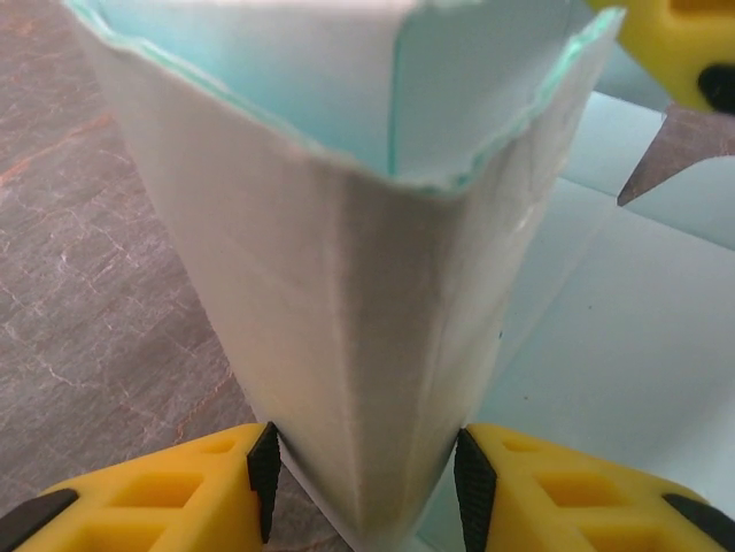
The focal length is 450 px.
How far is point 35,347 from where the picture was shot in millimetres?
138

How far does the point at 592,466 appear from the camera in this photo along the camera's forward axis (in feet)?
0.231

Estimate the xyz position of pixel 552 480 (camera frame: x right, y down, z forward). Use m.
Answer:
(0.030, 0.032, 0.070)

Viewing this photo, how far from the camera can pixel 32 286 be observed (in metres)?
0.155

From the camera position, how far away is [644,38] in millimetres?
61

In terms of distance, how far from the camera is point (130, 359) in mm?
135

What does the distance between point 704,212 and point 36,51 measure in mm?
382

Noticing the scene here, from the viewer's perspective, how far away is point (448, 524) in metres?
0.103

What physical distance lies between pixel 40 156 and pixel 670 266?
0.266 m

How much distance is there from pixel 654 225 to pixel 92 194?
0.730 ft

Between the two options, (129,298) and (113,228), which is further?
(113,228)

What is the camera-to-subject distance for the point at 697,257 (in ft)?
0.506

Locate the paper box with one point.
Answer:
[346,289]

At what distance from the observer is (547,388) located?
0.124 metres

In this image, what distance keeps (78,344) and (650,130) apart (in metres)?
0.246

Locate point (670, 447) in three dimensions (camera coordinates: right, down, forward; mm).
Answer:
(77, 43, 112)

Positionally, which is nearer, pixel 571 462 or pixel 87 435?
pixel 571 462

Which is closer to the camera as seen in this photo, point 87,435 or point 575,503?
point 575,503
